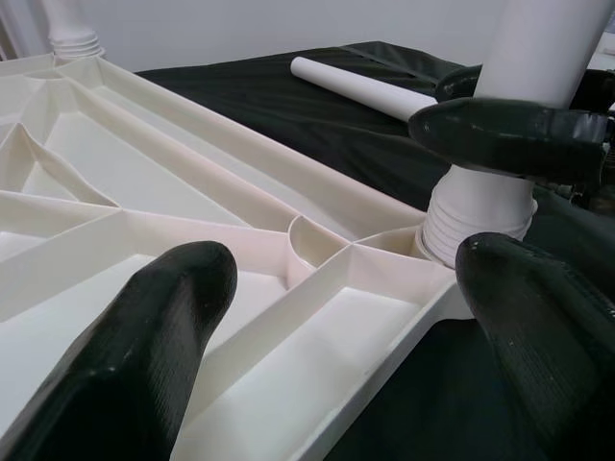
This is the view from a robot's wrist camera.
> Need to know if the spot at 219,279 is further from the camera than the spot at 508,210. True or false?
False.
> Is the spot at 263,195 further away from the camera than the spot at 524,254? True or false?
True.
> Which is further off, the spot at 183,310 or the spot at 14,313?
The spot at 14,313.
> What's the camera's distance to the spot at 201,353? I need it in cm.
8.4 cm.
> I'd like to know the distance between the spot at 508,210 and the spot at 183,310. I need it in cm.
14.4 cm.
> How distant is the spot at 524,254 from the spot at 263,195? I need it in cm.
16.5 cm.
